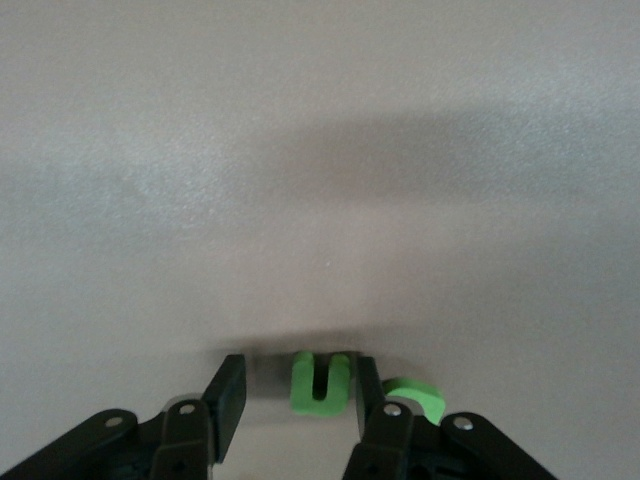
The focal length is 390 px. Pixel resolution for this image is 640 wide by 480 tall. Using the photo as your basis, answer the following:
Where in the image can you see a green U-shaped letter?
(321, 407)

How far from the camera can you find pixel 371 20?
135mm

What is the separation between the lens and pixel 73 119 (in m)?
0.144

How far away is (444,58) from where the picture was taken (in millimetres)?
137

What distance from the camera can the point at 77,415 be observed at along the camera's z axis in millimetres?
168

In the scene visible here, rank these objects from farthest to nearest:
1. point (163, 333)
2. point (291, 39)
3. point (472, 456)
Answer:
point (163, 333)
point (291, 39)
point (472, 456)

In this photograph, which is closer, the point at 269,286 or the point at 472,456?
the point at 472,456

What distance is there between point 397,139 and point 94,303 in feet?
0.451

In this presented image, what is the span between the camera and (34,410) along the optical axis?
168 millimetres

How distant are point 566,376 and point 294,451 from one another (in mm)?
119

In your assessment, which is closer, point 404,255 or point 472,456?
point 472,456

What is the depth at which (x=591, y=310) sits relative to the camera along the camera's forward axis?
0.153m

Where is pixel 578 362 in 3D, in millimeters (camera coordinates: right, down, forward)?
(105, 49, 157)

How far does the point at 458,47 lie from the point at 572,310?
110 mm

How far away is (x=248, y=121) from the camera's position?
0.143 metres

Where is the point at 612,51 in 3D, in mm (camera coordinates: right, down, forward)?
(102, -68, 135)

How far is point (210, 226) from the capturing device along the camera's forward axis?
0.151m

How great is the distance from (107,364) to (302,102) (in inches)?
5.29
